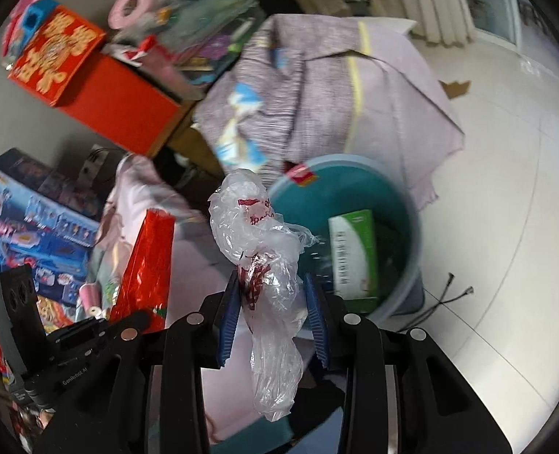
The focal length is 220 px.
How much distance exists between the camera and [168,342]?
0.204ft

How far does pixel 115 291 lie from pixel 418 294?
70.4 cm

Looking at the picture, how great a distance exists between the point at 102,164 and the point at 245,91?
0.86m

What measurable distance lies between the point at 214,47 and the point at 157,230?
536 mm

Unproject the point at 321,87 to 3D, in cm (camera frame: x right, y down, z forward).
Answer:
(6.4, -20.6, 28.1)

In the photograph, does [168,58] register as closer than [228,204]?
No

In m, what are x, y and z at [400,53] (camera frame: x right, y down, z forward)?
(0.213, -0.296, 0.256)

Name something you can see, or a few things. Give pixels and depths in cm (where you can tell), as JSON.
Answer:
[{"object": "teal trash bin", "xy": [404, 205], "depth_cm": 21.5}, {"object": "crumpled clear plastic bag", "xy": [263, 249]}]

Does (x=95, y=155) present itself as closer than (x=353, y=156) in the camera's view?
No

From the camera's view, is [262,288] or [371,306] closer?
[262,288]

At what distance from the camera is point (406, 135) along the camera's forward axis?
0.35 metres

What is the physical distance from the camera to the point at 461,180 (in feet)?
1.68

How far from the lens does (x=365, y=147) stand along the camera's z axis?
33.3 cm

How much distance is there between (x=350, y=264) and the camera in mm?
335

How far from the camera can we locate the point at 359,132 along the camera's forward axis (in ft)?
1.01

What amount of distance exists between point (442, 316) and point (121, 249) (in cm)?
83.4

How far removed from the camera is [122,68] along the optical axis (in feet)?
1.26

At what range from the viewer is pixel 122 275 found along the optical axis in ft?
1.37
